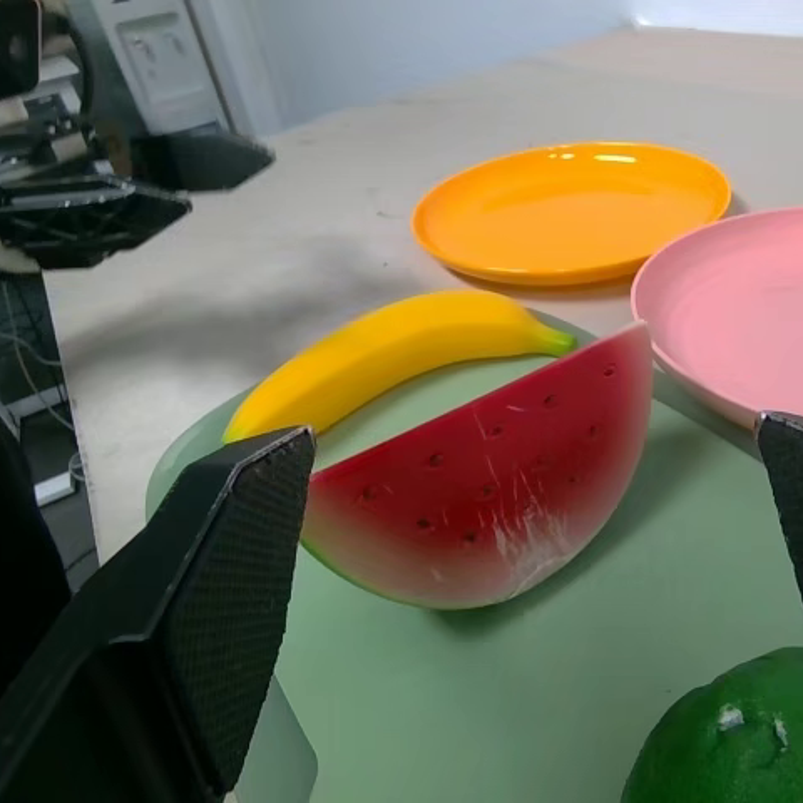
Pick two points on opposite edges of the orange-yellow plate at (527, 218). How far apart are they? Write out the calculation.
Real span ≈ 19.1 cm
Opposite edges: (413, 230), (730, 198)
Apparent span = √((730 − 413)² + (230 − 198)²) = 319 px
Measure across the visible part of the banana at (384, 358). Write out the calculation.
Real span ≈ 13.4 cm
Opposite edges: (241, 404), (527, 313)
Apparent span = √((527 − 241)² + (404 − 313)²) = 300 px
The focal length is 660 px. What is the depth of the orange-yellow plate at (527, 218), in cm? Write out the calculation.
Depth = focal length × real span / apparent span = 660 × 19.1 / 319 = 39.5 cm
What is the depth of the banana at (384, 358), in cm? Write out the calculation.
Depth = focal length × real span / apparent span = 660 × 13.4 / 300 = 29.5 cm
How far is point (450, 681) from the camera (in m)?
0.183
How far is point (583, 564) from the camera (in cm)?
20.5
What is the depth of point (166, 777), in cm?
6.1
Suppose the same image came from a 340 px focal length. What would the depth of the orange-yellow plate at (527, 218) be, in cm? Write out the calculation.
Depth = focal length × real span / apparent span = 340 × 19.1 / 319 = 20.4 cm
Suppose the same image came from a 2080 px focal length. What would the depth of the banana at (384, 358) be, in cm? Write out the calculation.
Depth = focal length × real span / apparent span = 2080 × 13.4 / 300 = 92.9 cm
